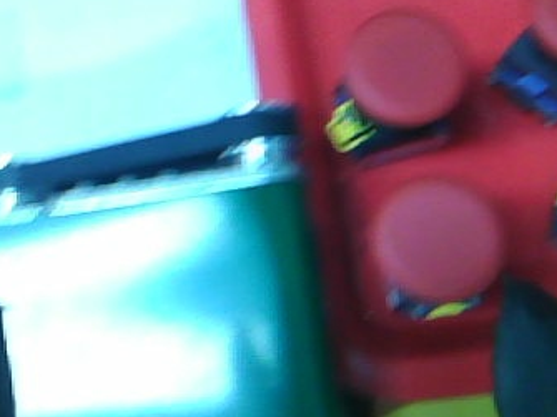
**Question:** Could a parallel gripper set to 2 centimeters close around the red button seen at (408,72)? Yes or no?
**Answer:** No.

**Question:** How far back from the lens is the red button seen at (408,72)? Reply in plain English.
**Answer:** Along the camera's viewing axis, the red button seen at (408,72) is 24.9 centimeters out.

